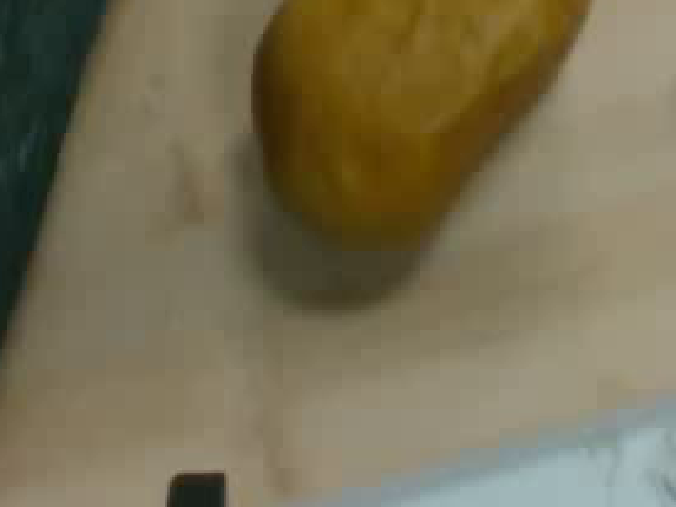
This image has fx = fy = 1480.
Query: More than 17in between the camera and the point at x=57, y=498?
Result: Nope
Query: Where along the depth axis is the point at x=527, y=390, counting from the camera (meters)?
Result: Around 0.352m
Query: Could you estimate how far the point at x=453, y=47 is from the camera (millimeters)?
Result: Around 315mm
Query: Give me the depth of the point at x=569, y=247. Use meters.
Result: Around 0.357m
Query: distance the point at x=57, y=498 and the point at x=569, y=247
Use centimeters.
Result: Around 13.6cm
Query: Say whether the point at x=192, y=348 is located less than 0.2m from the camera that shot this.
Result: Nope
